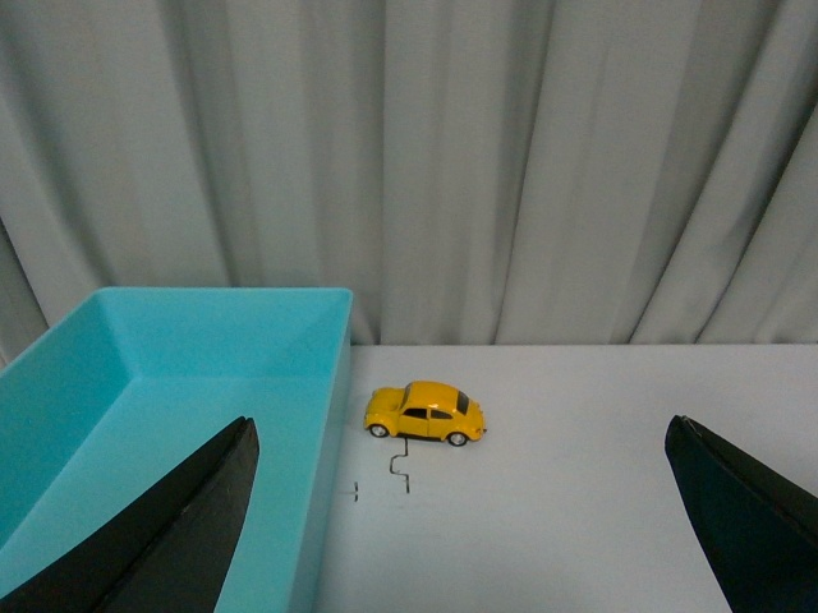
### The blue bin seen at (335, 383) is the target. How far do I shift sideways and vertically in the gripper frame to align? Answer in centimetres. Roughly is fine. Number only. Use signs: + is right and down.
(-6, 15)

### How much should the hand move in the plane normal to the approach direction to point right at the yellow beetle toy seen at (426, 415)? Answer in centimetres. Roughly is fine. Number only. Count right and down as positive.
(1, 22)

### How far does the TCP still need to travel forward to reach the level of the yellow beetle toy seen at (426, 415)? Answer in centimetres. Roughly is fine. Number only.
25

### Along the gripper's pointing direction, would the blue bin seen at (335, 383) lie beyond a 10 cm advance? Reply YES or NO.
YES

